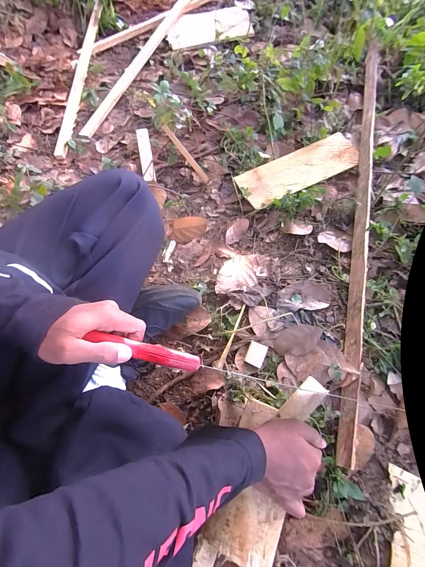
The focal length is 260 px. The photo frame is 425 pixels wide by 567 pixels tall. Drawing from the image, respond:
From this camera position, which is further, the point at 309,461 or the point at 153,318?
the point at 153,318

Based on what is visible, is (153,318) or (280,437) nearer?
(280,437)

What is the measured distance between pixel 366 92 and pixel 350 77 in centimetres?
10.5

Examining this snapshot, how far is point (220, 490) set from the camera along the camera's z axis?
0.260 meters

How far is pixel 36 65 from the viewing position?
882 millimetres

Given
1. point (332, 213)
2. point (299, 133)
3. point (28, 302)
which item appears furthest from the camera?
point (299, 133)

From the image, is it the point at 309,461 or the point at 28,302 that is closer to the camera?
the point at 28,302

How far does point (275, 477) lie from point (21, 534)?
0.258 metres

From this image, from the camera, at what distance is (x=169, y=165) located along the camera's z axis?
2.325ft

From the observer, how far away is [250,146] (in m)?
0.668

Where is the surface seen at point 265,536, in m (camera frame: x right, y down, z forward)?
(0.066, 0.315, 0.323)

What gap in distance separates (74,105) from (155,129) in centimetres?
30.6

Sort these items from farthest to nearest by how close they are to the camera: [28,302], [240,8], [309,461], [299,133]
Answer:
[240,8] > [299,133] > [309,461] > [28,302]

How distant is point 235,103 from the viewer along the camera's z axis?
2.499 ft

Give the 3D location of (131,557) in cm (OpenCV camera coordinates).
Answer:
(-5.8, 19.6, 18.5)

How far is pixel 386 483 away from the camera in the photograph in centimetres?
37.7

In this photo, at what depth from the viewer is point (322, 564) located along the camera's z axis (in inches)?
13.98

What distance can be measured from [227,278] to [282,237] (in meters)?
0.164

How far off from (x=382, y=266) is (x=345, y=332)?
0.165 m

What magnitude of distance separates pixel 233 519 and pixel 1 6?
1.654m

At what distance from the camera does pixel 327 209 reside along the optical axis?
0.595 metres

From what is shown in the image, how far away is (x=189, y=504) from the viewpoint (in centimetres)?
23.0

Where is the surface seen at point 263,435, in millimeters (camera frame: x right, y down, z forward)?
(65, 194, 330)
